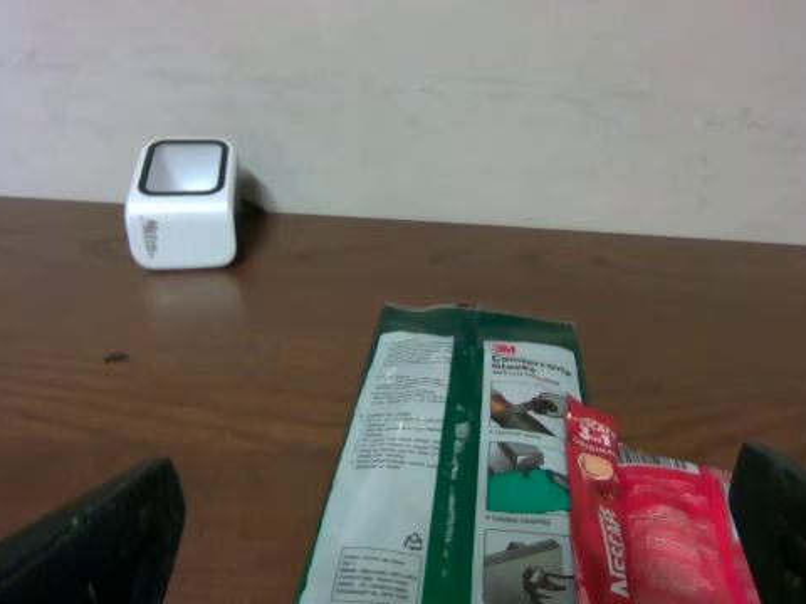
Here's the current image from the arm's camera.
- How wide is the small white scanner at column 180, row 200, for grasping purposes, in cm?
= 8.9
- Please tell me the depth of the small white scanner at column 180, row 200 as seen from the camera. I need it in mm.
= 459
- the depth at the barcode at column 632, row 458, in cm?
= 28.1
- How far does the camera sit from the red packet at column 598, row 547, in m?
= 0.231
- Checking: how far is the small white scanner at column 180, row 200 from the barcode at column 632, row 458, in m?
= 0.403
